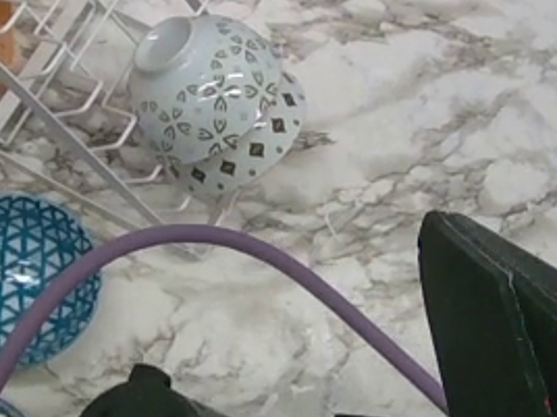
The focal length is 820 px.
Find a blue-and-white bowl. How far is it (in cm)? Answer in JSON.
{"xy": [13, 239], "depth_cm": 57.9}
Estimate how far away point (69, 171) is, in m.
0.638
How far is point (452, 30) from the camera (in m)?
0.786
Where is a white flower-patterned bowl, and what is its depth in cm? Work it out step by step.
Position in the image: (202, 84)
Opposite edges: (143, 136), (251, 29)
Size in the image = sqrt((251 - 143)**2 + (136 - 29)**2) = 152 px
Physical size ~ 10.0 cm
Distance from the camera = focal length * physical size / size in the image = 820 * 10.0 / 152 = 53.9 cm
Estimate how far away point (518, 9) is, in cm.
81.7
